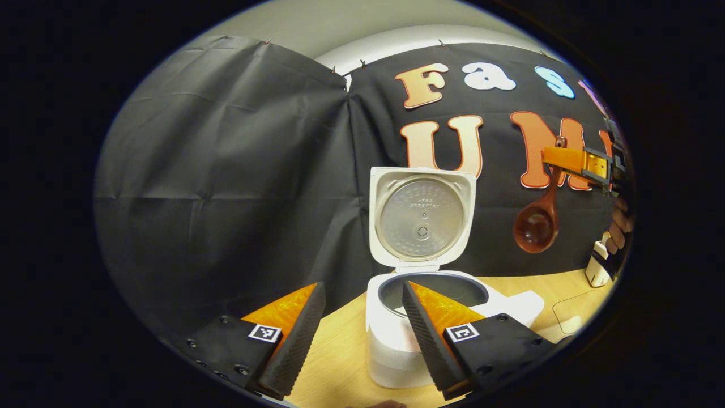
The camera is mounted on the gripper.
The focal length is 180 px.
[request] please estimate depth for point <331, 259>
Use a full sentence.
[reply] Point <331, 259> appears at a camera distance of 30.7 inches.
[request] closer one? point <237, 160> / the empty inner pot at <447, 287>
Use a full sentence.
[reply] Of point <237, 160> and the empty inner pot at <447, 287>, the lower depth value goes to the empty inner pot at <447, 287>.
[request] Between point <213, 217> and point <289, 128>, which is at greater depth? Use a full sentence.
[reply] Comparing point <289, 128> and point <213, 217>, the more distant object is point <289, 128>.
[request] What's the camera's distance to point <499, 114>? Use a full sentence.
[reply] The z-distance from the camera to point <499, 114> is 17.5 inches.
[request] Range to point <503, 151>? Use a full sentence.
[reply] Relative to the camera, point <503, 151> sits at a depth of 18.4 inches.
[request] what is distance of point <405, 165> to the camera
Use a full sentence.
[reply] Point <405, 165> sits 31.3 inches from the camera.
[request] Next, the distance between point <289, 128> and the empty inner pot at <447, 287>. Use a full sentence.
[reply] In the real scene, point <289, 128> and the empty inner pot at <447, 287> are separated by 33.1 inches, point to point.
